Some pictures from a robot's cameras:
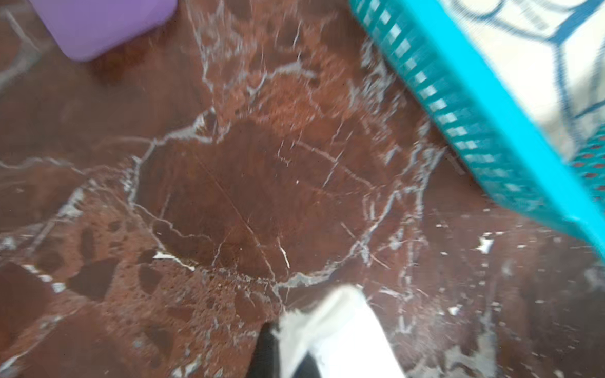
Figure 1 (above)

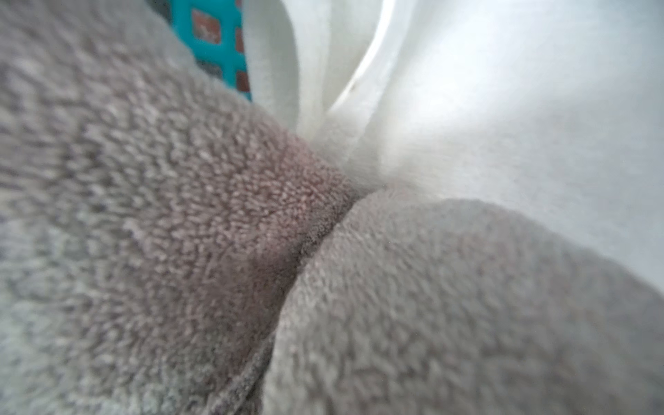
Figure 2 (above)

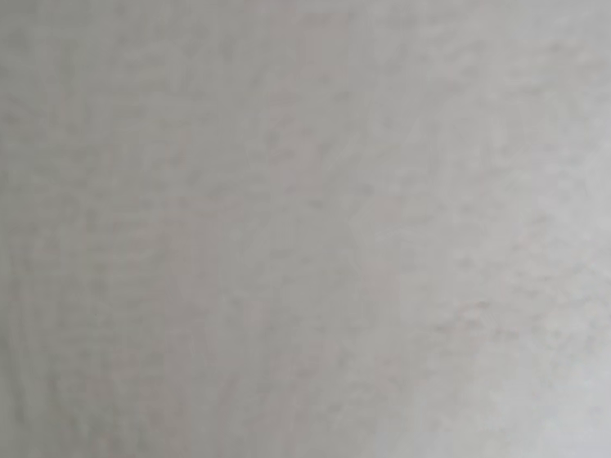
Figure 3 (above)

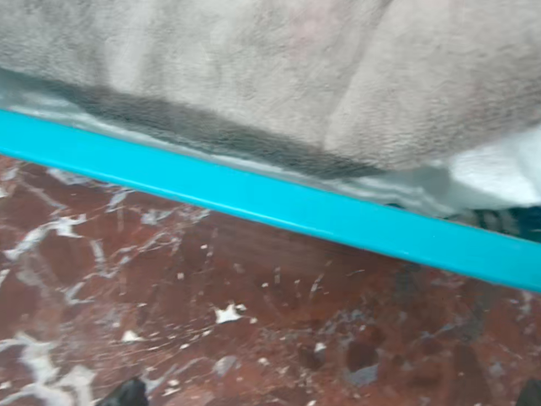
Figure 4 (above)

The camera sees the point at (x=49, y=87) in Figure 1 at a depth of 219 millimetres.
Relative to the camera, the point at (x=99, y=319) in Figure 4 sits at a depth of 216 millimetres.
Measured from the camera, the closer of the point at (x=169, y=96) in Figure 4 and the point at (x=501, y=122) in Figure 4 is the point at (x=501, y=122) in Figure 4.
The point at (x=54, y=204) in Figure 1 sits 217 millimetres from the camera.
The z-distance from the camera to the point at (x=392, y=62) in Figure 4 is 141 millimetres.
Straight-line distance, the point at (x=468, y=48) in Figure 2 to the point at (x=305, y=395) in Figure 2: 92 millimetres.
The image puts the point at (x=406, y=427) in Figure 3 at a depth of 88 millimetres.
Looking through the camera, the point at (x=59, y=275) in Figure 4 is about 226 millimetres away.
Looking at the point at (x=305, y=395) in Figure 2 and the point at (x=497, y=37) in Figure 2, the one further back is the point at (x=497, y=37) in Figure 2.
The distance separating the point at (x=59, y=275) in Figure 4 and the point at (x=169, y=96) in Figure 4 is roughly 113 millimetres.
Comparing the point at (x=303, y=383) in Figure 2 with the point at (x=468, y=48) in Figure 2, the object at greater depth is the point at (x=468, y=48) in Figure 2.
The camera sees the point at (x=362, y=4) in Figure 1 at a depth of 230 millimetres.
